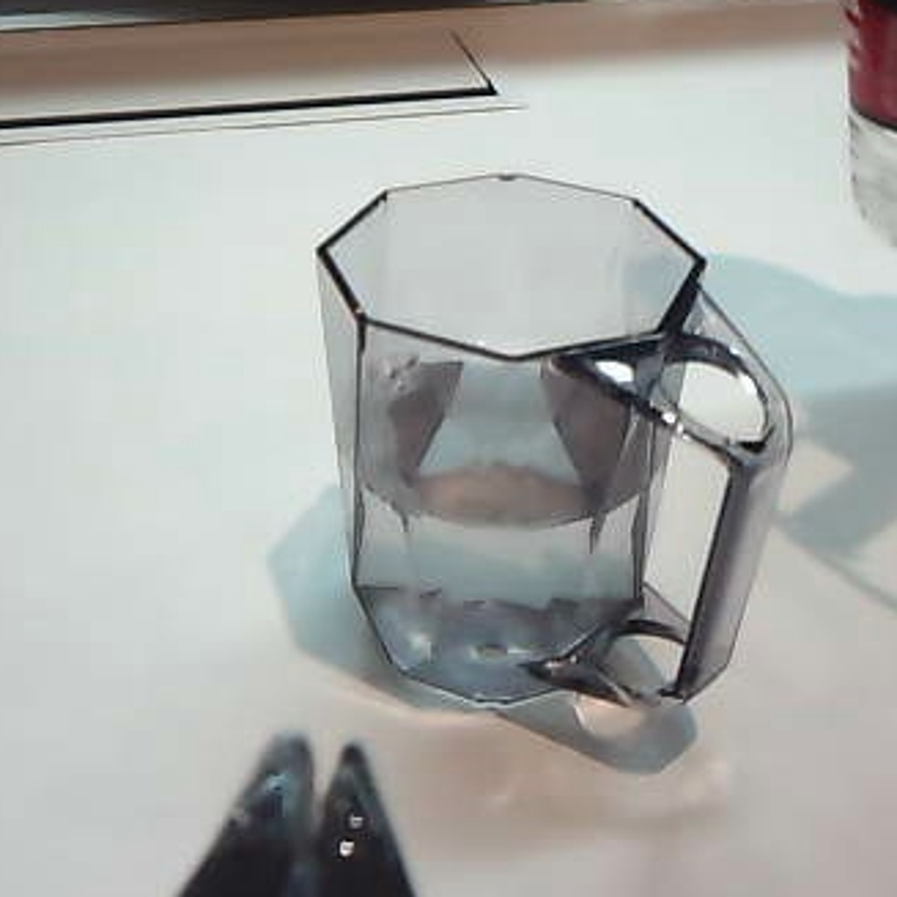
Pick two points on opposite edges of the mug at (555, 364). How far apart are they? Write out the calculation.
True size ≈ 12.2 cm
Edges: (535, 178), (592, 696)
Apparent size = √((592 − 535)² + (696 − 178)²) = 521 px
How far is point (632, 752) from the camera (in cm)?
28.7
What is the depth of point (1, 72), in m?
0.659
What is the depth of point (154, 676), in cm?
30.6
